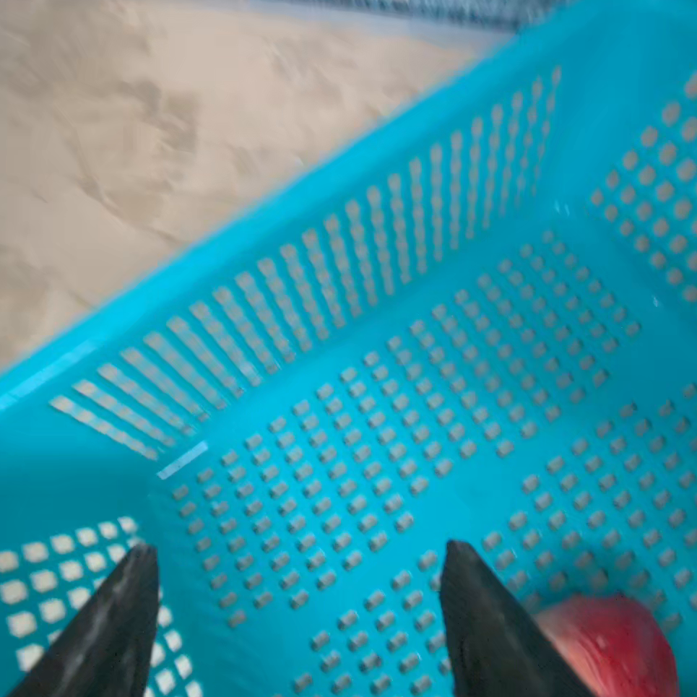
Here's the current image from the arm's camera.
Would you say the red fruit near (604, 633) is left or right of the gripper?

right

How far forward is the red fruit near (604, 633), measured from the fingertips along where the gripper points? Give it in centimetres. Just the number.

4.9

